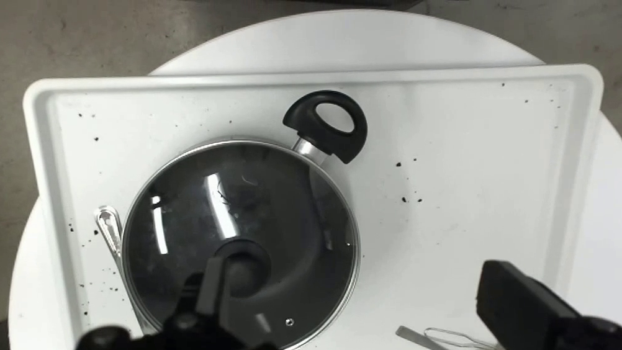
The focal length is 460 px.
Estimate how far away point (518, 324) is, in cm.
13.7
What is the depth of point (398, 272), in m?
0.608
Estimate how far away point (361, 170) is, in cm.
56.1
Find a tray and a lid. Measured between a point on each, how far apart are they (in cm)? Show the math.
Tray: pixel (462, 182), depth ≈ 57.0 cm
Lid: pixel (242, 202), depth ≈ 54.3 cm
Gap in the image plane ≈ 27.6 cm
Depth gap = 57.0 - 54.3 = 2.7 cm
Distance = √(gap in the image plane² + depth gap²) = √(27.6² + 2.7²) = 27.7 cm
